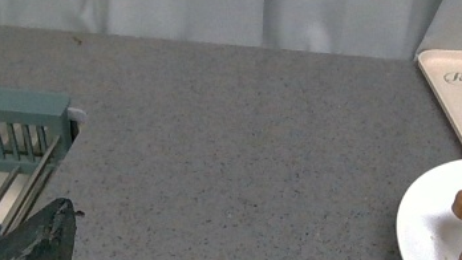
Determine how far the end effector tips are from the plate located at (434, 238). Report lengths in mm.
Answer: 339 millimetres.
